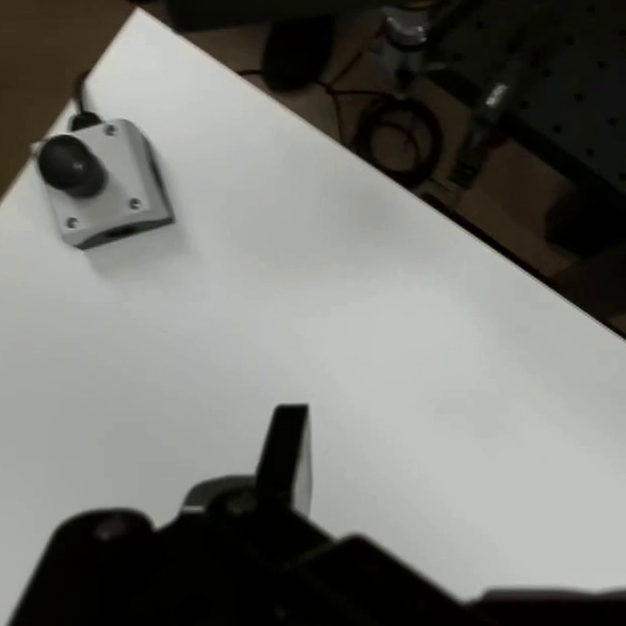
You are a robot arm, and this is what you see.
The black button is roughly 4.7 cm across.
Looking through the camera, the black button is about 53.5 cm away.
